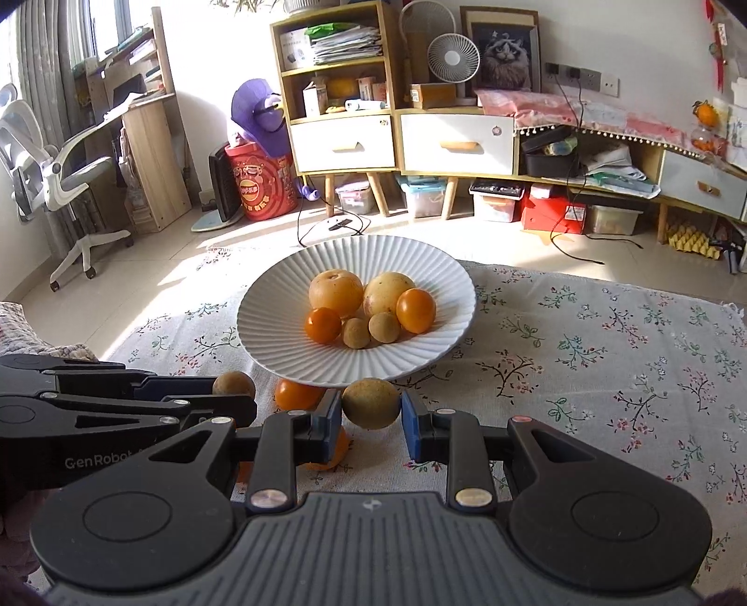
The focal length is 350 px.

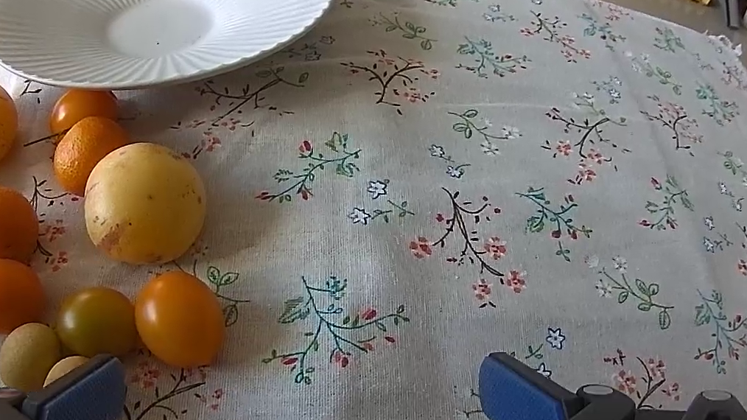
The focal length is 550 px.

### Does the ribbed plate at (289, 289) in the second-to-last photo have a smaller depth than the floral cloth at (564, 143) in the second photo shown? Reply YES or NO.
NO

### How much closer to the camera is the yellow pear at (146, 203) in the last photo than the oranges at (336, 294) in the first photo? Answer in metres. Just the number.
0.097

